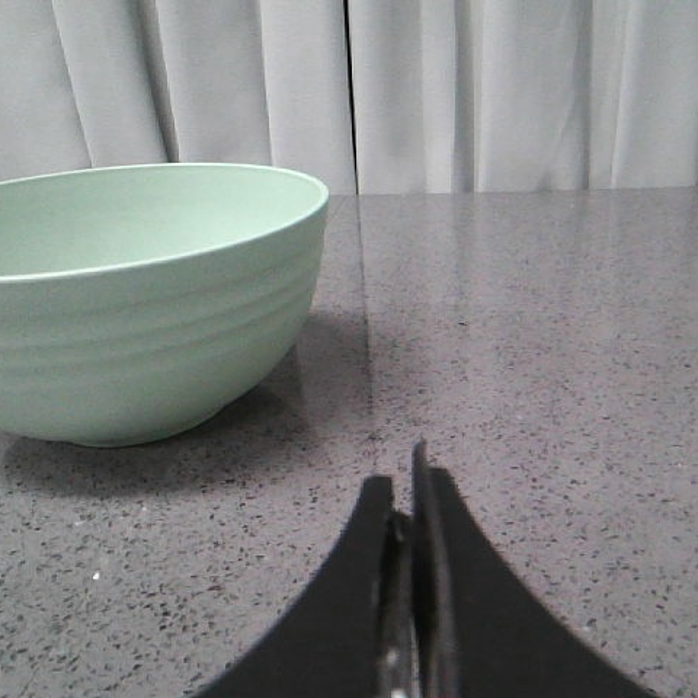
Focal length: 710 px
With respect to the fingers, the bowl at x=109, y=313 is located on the left.
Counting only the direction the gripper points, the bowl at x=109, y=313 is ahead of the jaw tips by 4.9 in.
